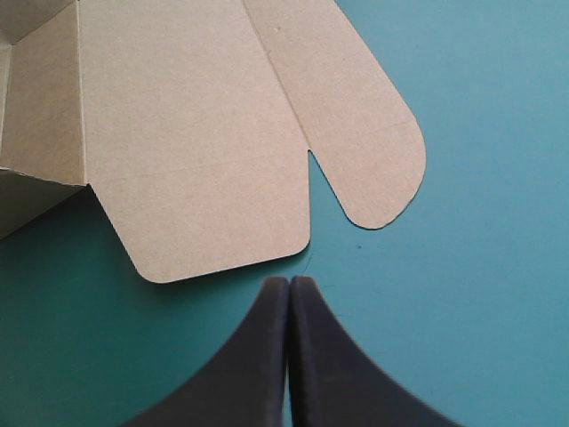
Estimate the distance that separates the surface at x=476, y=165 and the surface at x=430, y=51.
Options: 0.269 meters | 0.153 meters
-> 0.153 meters
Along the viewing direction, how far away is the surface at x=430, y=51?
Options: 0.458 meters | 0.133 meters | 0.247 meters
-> 0.458 meters
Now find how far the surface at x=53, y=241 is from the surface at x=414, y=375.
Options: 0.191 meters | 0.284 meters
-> 0.284 meters
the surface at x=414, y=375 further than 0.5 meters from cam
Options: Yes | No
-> No
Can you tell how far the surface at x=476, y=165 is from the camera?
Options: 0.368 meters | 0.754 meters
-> 0.368 meters
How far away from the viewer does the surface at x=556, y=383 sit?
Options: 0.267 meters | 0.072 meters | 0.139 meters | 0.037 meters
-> 0.267 meters
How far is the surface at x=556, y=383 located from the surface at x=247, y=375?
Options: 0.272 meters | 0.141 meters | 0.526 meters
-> 0.272 meters
